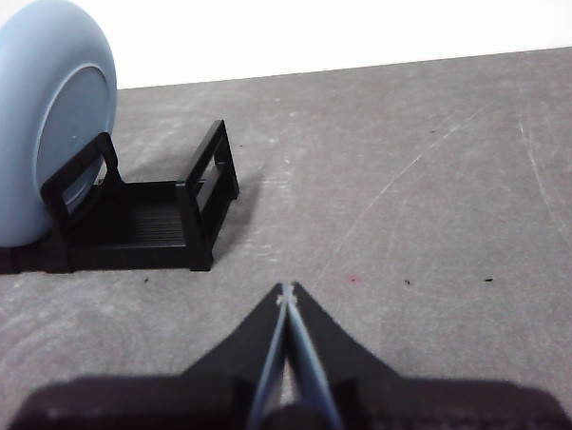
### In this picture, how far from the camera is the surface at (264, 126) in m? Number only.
0.569

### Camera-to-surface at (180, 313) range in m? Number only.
0.300

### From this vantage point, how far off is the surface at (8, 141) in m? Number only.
0.269

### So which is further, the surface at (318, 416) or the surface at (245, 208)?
surface at (245, 208)

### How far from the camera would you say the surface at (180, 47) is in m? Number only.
0.755

